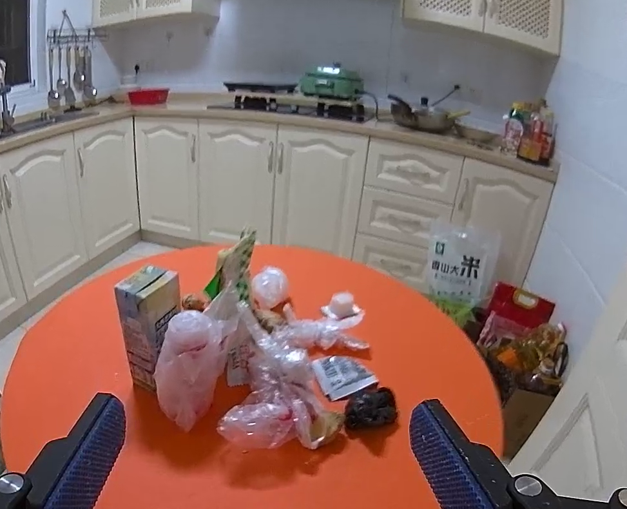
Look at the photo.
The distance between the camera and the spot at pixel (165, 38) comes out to 2.28 m.
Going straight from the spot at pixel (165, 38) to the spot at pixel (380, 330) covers 2.55 m.
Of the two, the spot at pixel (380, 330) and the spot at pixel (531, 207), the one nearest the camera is the spot at pixel (380, 330).
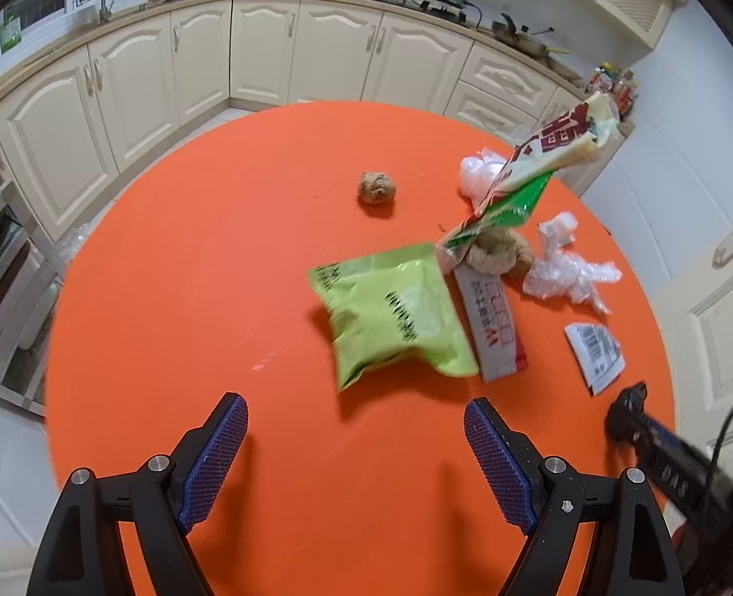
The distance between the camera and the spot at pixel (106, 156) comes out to 0.92 m.
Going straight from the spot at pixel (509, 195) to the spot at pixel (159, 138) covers 1.70 m.
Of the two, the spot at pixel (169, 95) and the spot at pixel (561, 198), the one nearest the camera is the spot at pixel (561, 198).
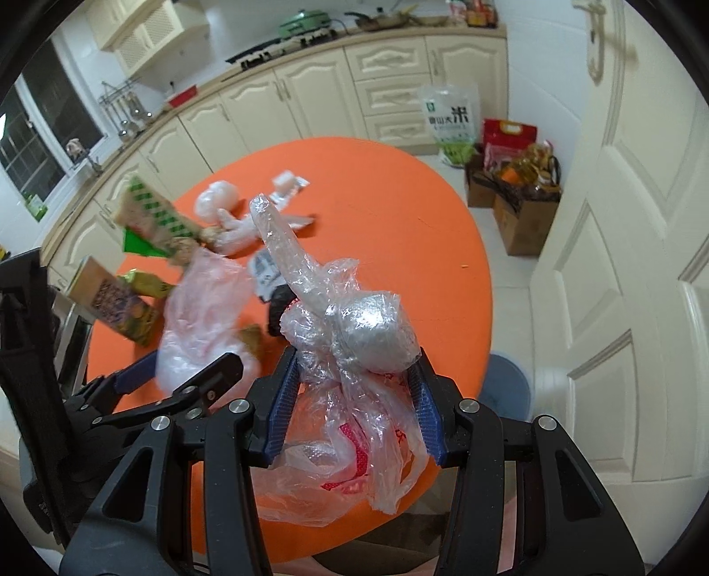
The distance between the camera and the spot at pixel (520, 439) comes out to 0.06 m.
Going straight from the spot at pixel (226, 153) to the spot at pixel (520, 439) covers 2.10 m.
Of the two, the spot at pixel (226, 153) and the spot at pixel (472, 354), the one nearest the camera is the spot at pixel (472, 354).
